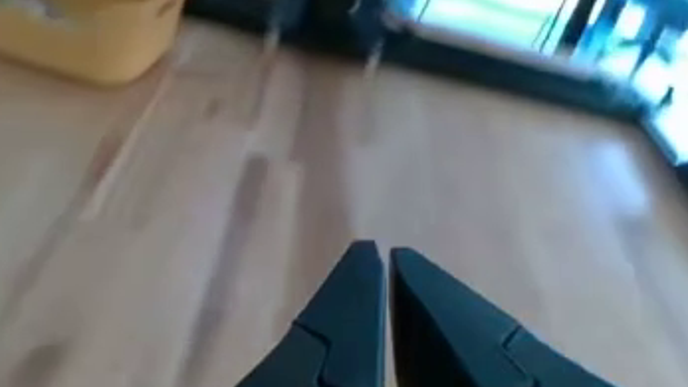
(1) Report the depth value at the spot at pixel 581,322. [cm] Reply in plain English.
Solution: 43.7 cm from the camera.
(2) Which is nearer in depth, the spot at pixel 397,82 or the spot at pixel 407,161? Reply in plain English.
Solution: That's the spot at pixel 407,161.
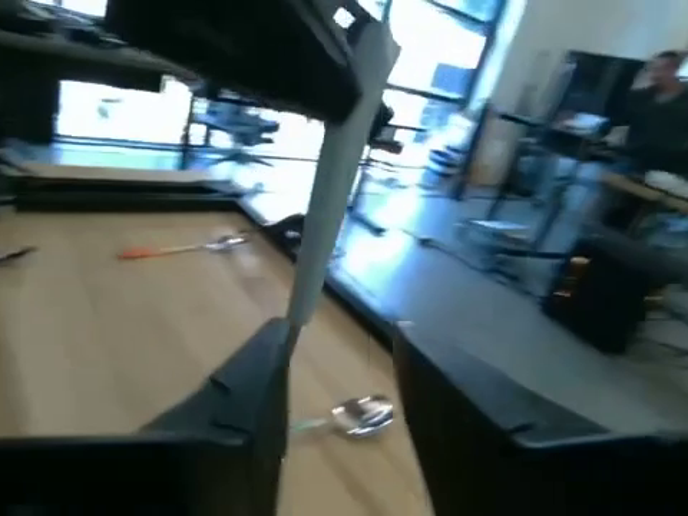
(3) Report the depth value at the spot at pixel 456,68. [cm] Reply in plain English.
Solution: 485.2 cm from the camera.
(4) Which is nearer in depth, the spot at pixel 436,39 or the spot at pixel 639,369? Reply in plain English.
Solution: That's the spot at pixel 639,369.
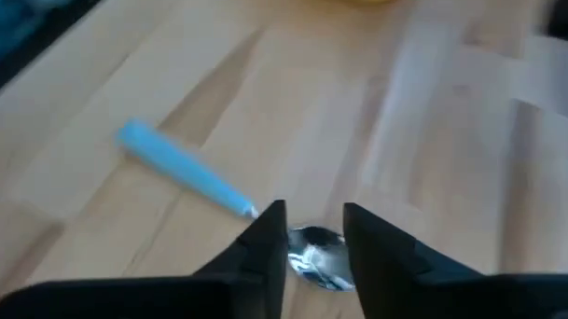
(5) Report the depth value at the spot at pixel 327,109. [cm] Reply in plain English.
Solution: 20.0 cm from the camera.
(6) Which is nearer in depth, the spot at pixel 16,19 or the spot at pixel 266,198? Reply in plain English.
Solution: That's the spot at pixel 266,198.
